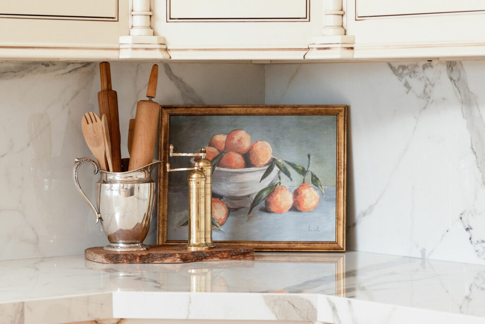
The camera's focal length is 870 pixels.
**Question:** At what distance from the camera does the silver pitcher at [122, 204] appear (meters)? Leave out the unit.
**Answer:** 2.014

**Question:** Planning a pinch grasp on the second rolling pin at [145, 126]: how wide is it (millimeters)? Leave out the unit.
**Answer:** 51

